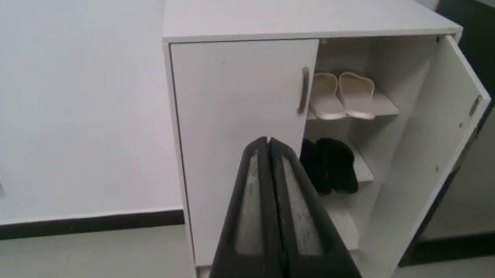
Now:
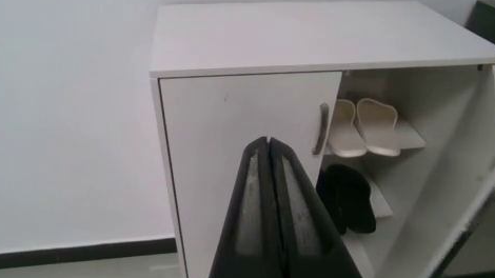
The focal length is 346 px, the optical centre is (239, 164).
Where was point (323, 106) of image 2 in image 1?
[305, 70]
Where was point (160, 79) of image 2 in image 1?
[171, 44]
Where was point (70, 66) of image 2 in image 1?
[89, 46]
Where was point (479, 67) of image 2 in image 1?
[437, 40]
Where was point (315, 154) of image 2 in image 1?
[299, 113]
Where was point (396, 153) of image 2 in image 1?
[372, 116]
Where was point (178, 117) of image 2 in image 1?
[185, 76]
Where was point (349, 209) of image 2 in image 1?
[334, 173]
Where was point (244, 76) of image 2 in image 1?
[239, 42]
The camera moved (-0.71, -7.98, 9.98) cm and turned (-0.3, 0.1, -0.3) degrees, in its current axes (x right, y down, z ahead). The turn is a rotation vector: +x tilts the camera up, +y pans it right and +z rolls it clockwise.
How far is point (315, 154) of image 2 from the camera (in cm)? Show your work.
Match in image 1: (299, 113)
Lens distortion: small
Corrected for the turn = (299, 113) rotated by (0.3, -0.1, 0.3) degrees = (299, 111)
Parallax in y = 111 - 154 = -43 px
Pixels from centre = 111 - 164 = -53 px
Depth = (focal length * move down - pixels from centre * move ahead) / parallax = (346 * (-7.98) - (-53) * 9.98) / (-43) = (-2761.08 - (-528.94)) / (-43) = -2232.14 / (-43) = 51.9 cm
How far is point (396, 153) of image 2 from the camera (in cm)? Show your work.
Match in image 1: (372, 116)
Lens distortion: small
Corrected for the turn = (372, 116) rotated by (0.3, -0.1, 0.3) degrees = (372, 115)
Parallax in y = 115 - 153 = -38 px
Pixels from centre = 115 - 164 = -49 px
Depth = (focal length * move down - pixels from centre * move ahead) / parallax = (346 * (-7.98) - (-49) * 9.98) / (-38) = (-2761.08 - (-489.02)) / (-38) = -2272.06 / (-38) = 59.8 cm
